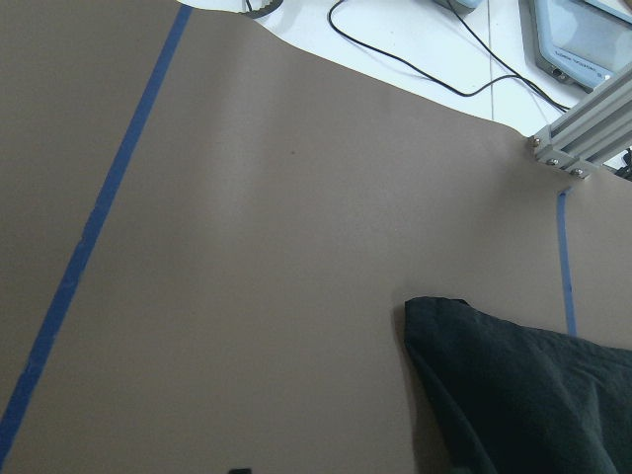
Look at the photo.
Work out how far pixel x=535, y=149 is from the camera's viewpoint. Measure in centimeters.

47.8 cm.

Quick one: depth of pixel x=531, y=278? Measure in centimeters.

41.7 cm.

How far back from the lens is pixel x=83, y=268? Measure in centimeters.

29.2 cm.

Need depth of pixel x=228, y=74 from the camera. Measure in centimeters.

39.2 cm.

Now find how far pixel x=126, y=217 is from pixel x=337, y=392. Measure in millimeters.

188 mm.

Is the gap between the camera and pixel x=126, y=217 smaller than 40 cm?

Yes.

